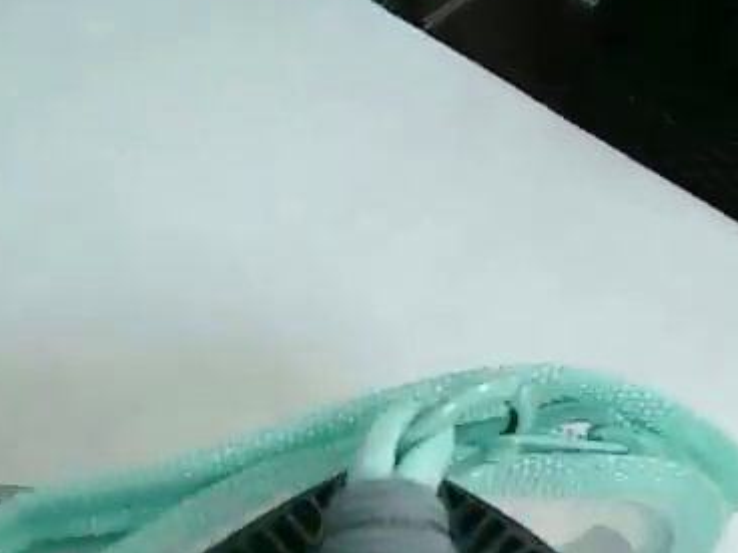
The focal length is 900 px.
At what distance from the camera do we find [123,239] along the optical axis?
0.410 m

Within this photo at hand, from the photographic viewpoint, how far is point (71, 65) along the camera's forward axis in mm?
469

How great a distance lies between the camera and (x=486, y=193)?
17.95 inches

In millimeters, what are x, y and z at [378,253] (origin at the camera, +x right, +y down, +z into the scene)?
(4, -11, 425)

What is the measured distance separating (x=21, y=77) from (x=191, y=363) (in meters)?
0.181

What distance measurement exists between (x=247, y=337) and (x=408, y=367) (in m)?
0.070

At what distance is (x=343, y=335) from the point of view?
395 mm

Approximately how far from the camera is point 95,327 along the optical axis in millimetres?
381

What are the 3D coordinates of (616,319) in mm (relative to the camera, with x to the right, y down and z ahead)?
(117, 20, 420)

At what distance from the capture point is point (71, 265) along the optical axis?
0.398 m

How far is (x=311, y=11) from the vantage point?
0.519m

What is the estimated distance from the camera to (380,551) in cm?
11.1

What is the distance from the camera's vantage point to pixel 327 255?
42.0cm

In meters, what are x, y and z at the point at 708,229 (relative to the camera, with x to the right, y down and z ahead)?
(0.176, -0.025, 0.462)

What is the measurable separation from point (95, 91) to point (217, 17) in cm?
8.4

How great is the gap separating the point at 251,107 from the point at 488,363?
182 millimetres

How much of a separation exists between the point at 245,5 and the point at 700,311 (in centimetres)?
29.3

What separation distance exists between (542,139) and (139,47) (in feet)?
0.700
